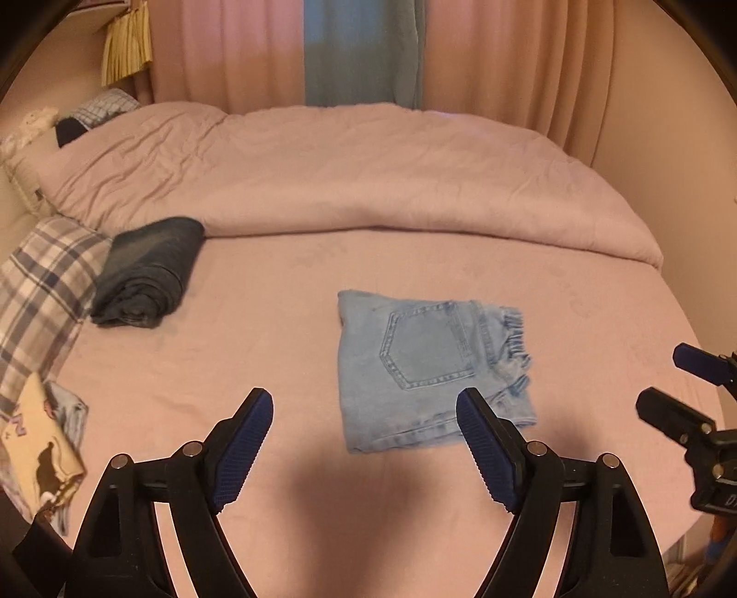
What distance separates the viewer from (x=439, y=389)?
0.306 m

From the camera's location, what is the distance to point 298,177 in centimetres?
50.3

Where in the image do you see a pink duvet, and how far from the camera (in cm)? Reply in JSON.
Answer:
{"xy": [349, 180], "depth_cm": 48.3}

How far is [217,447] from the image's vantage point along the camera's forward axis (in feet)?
0.235

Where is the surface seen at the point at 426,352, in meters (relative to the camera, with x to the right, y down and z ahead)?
(0.070, 0.049, 0.336)

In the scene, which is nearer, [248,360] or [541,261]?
[248,360]

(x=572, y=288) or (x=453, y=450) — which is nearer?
(x=453, y=450)

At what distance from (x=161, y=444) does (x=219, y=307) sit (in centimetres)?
22.0

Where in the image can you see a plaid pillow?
[41,285]

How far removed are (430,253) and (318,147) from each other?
43.6 cm

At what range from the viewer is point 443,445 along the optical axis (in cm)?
27.2

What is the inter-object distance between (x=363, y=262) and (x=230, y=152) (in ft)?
2.008

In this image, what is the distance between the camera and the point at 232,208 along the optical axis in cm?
46.9

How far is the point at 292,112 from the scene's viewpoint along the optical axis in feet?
2.731

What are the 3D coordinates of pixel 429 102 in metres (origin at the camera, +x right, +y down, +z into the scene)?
(0.239, -0.826, 0.877)

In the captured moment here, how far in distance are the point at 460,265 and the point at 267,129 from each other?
0.796m

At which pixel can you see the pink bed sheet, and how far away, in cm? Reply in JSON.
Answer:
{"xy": [275, 350], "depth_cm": 34.9}

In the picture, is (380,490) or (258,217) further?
(258,217)

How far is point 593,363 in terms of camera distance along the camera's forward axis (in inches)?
12.63

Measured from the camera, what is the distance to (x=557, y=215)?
0.459m
